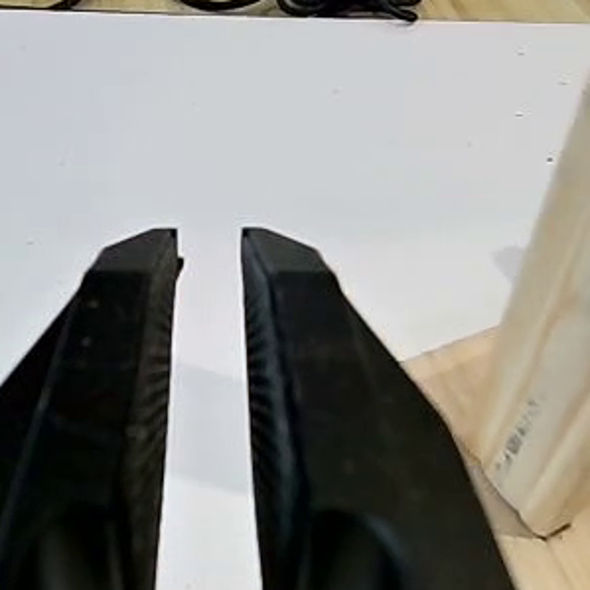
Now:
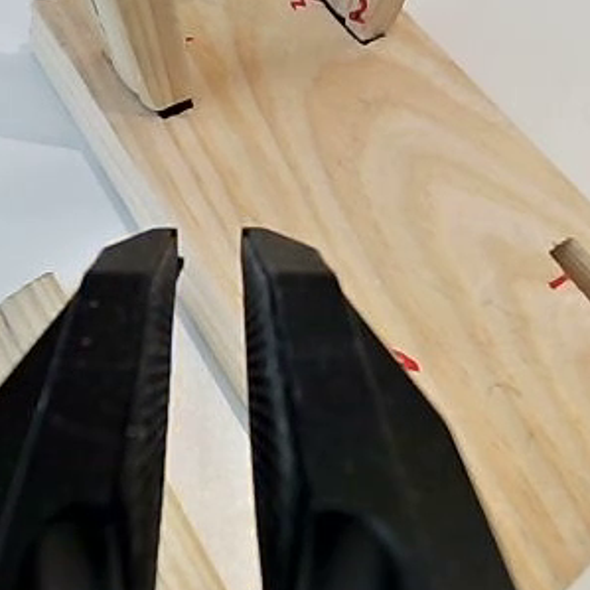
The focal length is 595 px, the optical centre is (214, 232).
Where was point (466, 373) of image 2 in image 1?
out of view
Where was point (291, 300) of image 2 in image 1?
on the gripper
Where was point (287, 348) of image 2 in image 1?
on the gripper
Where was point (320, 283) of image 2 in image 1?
on the gripper
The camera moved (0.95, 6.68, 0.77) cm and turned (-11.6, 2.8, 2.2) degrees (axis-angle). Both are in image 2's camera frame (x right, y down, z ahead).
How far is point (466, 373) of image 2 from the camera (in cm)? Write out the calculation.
Match in image 1: out of view, so can't triangulate
Depth ≈ 17.3 cm
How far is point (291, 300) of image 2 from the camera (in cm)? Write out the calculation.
Match in image 1: it moves with the camera, so can't triangulate
Depth ≈ 7.5 cm
